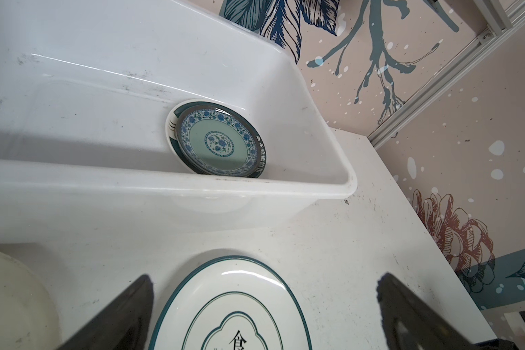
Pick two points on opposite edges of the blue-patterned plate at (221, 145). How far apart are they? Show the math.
Real size: about 15.5 cm
Edge pixels: (176, 136), (262, 142)
Apparent size = sqrt((262 - 176)^2 + (142 - 136)^2) = 86 px
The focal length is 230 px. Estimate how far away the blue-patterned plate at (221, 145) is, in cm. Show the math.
Distance from the camera = focal length * real size / apparent size = 230 * 15.5 / 86 = 41.5 cm
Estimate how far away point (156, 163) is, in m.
0.327
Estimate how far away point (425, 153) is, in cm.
70.6
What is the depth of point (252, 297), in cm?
28.5
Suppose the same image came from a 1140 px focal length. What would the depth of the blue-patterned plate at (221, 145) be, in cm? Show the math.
Distance from the camera = focal length * real size / apparent size = 1140 * 15.5 / 86 = 205.5 cm
